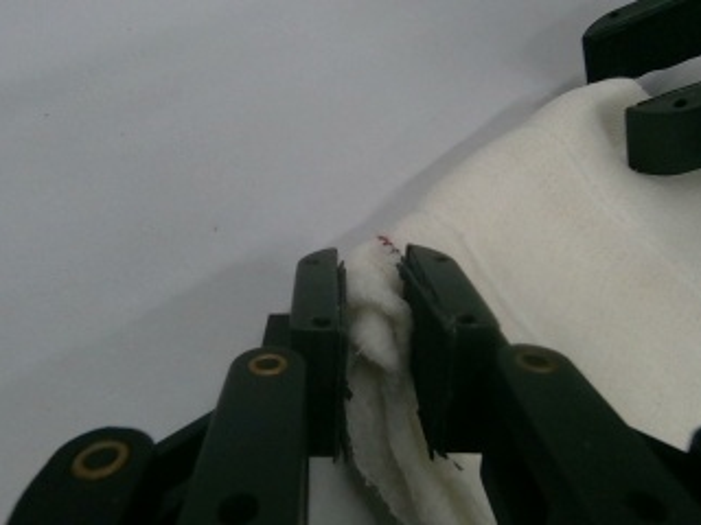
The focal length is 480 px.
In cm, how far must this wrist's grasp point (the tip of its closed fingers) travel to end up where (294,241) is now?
2.3

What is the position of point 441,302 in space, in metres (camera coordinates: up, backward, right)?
(-0.006, -0.076, 0.014)

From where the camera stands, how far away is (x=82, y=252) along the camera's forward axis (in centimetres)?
10.5

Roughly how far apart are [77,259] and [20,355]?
0.93 inches

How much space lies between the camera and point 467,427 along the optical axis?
7.2 centimetres

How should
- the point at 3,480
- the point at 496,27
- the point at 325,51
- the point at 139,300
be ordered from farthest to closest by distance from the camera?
the point at 496,27
the point at 325,51
the point at 139,300
the point at 3,480

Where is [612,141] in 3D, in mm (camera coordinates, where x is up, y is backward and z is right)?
(34, -139, 74)

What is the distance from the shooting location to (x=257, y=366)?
0.066m

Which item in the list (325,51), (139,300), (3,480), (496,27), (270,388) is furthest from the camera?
(496,27)

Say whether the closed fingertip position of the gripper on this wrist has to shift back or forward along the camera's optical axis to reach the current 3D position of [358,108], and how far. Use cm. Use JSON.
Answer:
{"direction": "forward", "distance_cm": 3.5}

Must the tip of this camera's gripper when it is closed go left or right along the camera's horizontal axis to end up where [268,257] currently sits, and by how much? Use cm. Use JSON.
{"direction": "left", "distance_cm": 2.3}

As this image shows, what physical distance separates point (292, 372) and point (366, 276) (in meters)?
0.034

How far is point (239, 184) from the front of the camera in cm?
12.4

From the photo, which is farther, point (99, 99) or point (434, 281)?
point (99, 99)

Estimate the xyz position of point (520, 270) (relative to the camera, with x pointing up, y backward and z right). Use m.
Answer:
(-0.002, -0.109, 0.038)

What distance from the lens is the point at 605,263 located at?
0.380 feet

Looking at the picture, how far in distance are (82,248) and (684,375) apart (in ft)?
0.449

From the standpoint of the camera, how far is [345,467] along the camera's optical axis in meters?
0.086

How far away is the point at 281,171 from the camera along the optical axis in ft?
0.425

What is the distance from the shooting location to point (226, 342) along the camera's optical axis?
0.346 feet

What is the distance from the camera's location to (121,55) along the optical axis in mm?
132

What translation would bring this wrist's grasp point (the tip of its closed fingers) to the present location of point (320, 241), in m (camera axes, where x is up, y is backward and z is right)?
(0.013, -0.010, -0.011)

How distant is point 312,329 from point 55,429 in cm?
5.9

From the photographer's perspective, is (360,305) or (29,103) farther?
(29,103)

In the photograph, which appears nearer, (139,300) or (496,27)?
(139,300)

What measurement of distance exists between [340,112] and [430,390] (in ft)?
0.316

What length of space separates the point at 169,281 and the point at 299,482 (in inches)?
2.84
